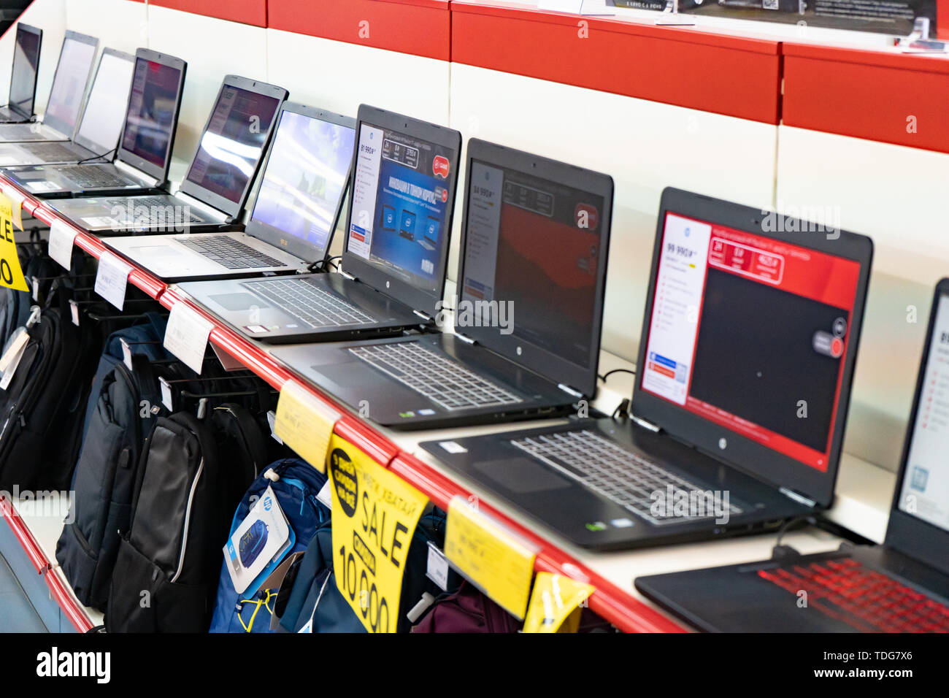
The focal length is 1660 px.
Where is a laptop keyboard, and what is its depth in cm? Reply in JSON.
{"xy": [613, 472], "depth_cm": 171.2}
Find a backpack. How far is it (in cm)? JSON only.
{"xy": [107, 479], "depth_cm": 259.2}
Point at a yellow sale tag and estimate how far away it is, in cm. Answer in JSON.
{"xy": [370, 534], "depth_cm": 181.6}
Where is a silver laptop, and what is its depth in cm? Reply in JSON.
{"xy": [274, 213], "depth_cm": 256.7}
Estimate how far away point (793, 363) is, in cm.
167.1
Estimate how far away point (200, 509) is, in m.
2.38
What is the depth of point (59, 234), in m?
2.61
